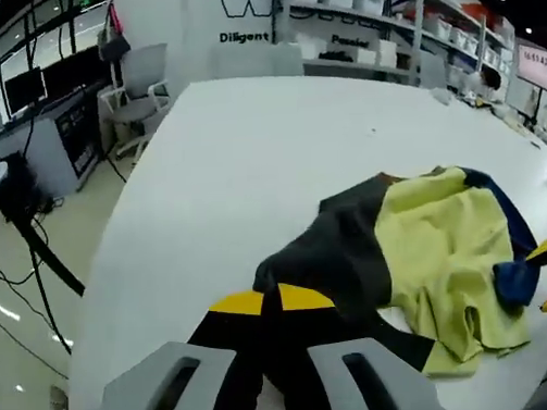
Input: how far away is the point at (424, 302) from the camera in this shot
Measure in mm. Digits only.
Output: 168
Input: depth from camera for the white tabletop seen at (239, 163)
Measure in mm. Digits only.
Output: 351
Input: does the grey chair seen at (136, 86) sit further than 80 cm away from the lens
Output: yes
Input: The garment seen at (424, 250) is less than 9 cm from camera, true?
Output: no
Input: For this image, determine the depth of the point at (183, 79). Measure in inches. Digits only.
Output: 78
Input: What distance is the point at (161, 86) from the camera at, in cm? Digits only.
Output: 150
